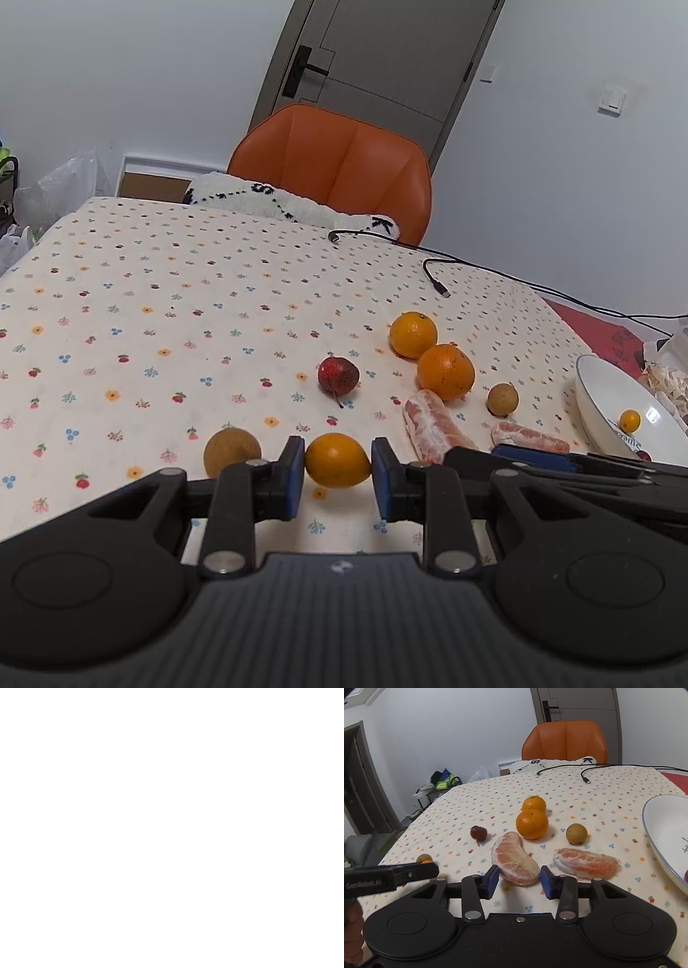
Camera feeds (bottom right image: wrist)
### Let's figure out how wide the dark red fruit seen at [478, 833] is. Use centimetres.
2.7

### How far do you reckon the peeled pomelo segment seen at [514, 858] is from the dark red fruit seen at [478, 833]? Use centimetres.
8.7

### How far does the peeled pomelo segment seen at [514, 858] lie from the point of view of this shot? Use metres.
0.170

